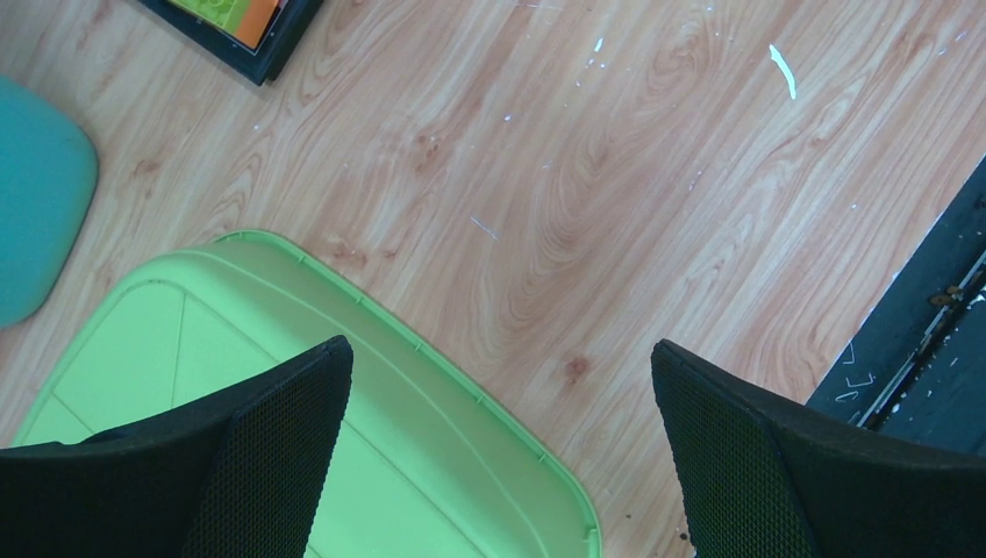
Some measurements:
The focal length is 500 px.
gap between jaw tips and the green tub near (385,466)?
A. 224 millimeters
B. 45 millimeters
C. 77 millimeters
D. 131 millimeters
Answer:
D. 131 millimeters
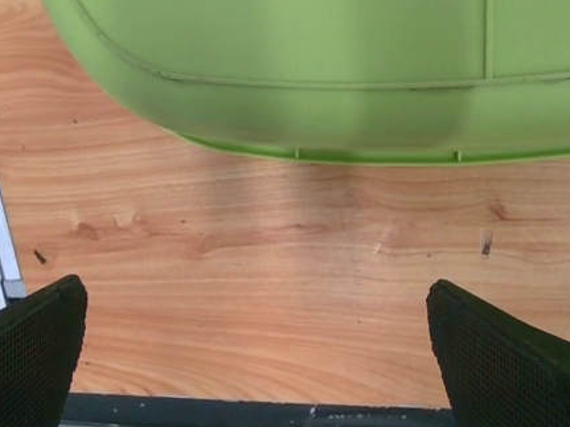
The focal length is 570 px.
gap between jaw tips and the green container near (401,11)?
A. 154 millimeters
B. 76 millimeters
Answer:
B. 76 millimeters
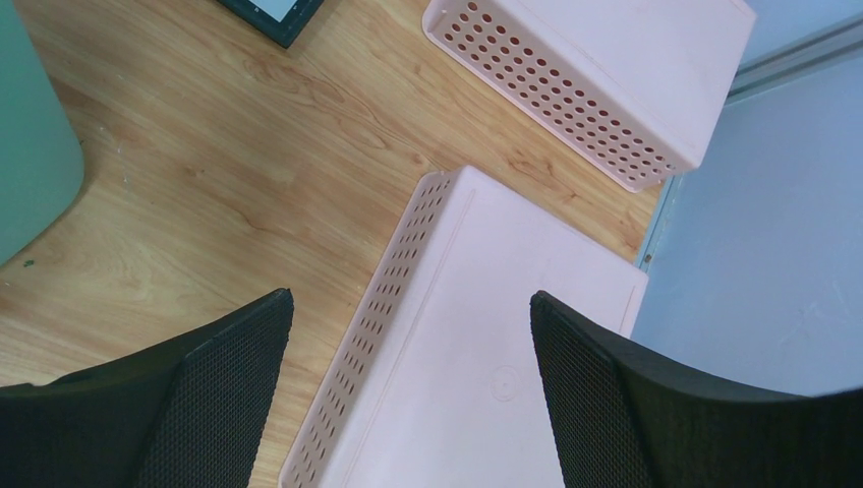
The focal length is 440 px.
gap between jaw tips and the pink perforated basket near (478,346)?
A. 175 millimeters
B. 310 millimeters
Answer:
A. 175 millimeters
